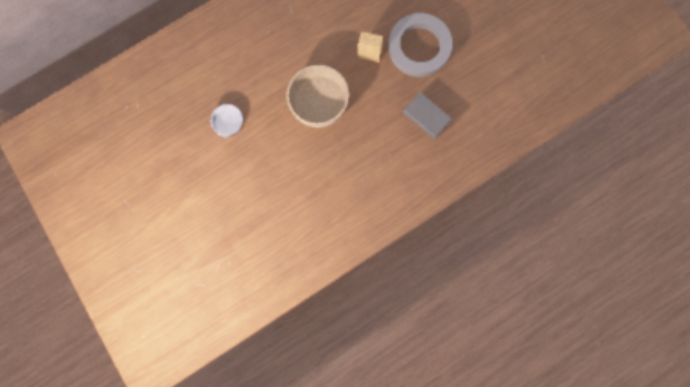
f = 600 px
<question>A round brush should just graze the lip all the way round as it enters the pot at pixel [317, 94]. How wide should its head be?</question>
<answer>10.3 cm.</answer>
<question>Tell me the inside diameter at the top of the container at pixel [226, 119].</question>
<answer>5.3 cm.</answer>
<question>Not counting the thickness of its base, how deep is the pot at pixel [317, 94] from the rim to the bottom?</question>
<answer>4.2 cm.</answer>
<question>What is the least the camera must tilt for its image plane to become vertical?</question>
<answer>84 degrees.</answer>
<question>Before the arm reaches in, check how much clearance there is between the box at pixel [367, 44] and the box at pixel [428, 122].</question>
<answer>9.7 cm.</answer>
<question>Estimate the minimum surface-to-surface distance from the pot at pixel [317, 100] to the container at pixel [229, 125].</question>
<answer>8.9 cm.</answer>
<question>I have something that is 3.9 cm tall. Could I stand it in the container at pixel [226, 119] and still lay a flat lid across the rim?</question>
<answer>No.</answer>
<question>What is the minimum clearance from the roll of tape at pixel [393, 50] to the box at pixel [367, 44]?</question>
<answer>1.3 cm.</answer>
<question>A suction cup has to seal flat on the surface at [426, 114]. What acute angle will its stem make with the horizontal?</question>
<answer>89 degrees.</answer>
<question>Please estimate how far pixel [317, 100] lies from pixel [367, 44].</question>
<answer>14.0 cm.</answer>
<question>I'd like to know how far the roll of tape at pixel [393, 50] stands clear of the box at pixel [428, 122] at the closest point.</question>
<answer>3.5 cm.</answer>
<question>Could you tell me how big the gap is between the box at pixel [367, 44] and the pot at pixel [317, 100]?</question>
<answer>5.7 cm.</answer>
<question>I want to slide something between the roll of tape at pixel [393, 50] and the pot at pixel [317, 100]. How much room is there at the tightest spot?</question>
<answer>10.3 cm.</answer>
